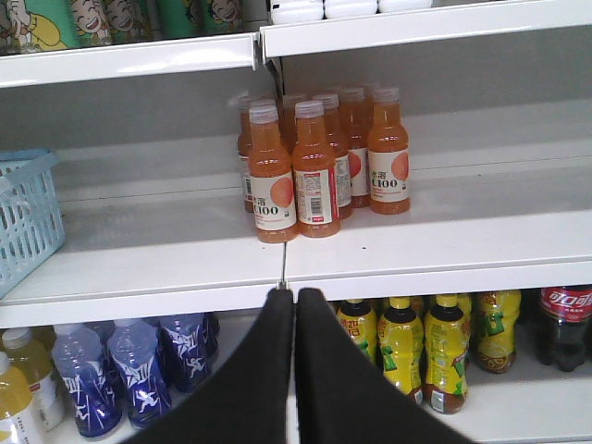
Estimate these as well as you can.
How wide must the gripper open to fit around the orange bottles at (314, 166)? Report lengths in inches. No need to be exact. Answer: ~2 inches
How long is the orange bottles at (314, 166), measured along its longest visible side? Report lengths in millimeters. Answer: ~200 millimeters
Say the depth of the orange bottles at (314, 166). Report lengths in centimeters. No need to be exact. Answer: ~65 centimeters
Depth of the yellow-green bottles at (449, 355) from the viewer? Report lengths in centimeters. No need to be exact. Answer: ~69 centimeters
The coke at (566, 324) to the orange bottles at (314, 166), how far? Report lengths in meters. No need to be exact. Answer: ~0.49 meters
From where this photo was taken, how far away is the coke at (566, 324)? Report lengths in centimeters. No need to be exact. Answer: ~75 centimeters
